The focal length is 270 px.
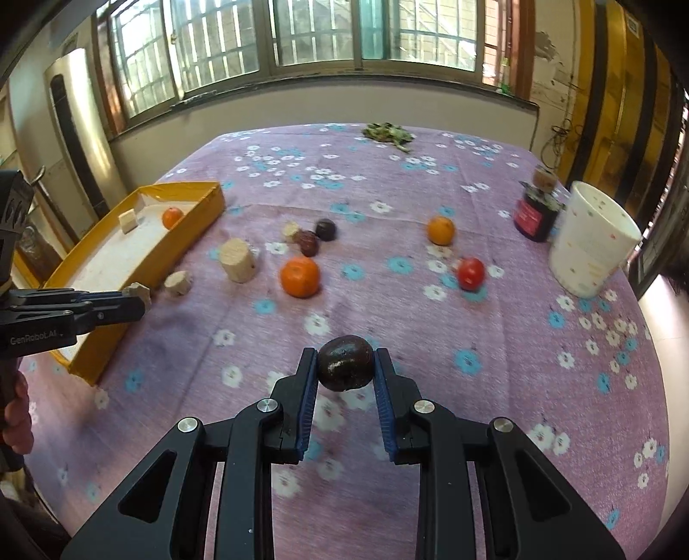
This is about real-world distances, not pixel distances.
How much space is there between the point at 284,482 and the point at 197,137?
1716mm

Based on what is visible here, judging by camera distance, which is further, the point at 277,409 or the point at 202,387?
the point at 202,387

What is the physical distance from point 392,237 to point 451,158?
0.294 m

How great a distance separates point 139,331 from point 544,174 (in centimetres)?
48.3

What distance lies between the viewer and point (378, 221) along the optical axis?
302 millimetres

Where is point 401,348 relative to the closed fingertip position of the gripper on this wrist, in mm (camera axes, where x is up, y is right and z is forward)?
(-10, 45, 68)

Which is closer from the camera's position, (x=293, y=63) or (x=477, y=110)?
(x=477, y=110)

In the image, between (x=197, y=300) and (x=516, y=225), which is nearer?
(x=197, y=300)

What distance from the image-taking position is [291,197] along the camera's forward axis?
1.142 feet

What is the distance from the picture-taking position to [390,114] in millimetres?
1053

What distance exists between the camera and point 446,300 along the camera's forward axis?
224 mm

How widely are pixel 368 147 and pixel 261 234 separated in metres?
0.314

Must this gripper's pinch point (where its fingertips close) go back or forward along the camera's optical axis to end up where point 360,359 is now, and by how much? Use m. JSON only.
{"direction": "back", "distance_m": 0.018}

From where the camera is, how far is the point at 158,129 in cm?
117.8

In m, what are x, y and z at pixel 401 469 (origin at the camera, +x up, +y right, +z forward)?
(-0.116, 0.038, 0.138)

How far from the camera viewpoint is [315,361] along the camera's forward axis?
0.371ft

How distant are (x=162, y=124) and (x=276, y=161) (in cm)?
146.9

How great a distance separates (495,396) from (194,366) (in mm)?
241

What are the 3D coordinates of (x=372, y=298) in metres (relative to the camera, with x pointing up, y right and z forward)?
(-0.009, 0.026, 0.230)

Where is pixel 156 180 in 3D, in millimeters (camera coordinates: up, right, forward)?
(786, -1351, 1472)

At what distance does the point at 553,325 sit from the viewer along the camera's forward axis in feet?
0.638

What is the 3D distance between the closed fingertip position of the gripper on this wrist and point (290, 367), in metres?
0.076

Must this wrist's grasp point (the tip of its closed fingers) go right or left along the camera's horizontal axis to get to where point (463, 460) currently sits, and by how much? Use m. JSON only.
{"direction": "right", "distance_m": 0.029}

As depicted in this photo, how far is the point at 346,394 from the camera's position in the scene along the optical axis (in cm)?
17.6

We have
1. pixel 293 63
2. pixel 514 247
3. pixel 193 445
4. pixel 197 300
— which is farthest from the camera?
pixel 293 63

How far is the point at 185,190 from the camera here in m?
0.354

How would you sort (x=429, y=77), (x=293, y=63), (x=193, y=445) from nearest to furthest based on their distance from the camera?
(x=193, y=445), (x=429, y=77), (x=293, y=63)
